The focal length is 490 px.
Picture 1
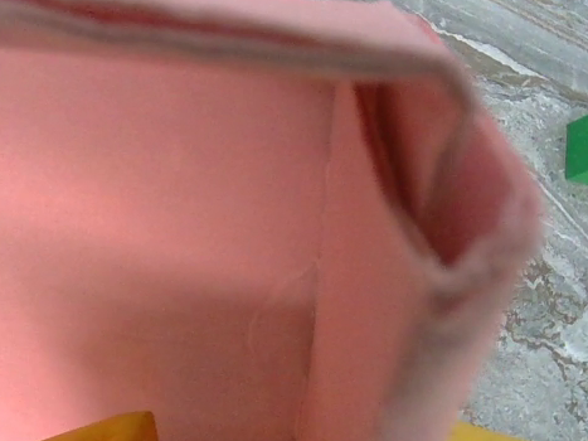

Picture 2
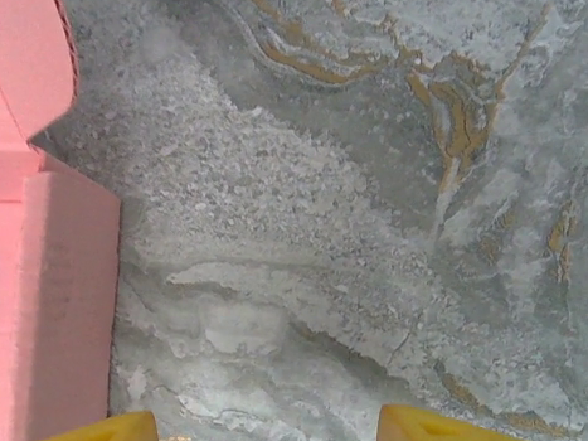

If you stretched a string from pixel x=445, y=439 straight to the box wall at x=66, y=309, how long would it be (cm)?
9.3

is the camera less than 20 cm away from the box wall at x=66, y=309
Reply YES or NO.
YES

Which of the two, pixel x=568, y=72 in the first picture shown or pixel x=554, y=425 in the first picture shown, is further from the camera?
pixel x=568, y=72 in the first picture shown

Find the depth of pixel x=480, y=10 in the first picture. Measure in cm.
27.1

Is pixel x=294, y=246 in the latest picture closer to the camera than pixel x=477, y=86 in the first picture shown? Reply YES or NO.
YES

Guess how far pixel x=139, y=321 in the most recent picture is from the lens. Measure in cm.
14.6

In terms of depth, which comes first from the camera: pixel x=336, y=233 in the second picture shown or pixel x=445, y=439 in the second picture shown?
pixel x=445, y=439 in the second picture shown

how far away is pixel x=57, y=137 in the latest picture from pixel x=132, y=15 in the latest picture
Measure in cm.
4.6

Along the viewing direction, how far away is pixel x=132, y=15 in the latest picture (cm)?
15.7

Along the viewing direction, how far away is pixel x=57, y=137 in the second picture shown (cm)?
15.6

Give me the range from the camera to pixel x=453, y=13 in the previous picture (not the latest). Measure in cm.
26.5

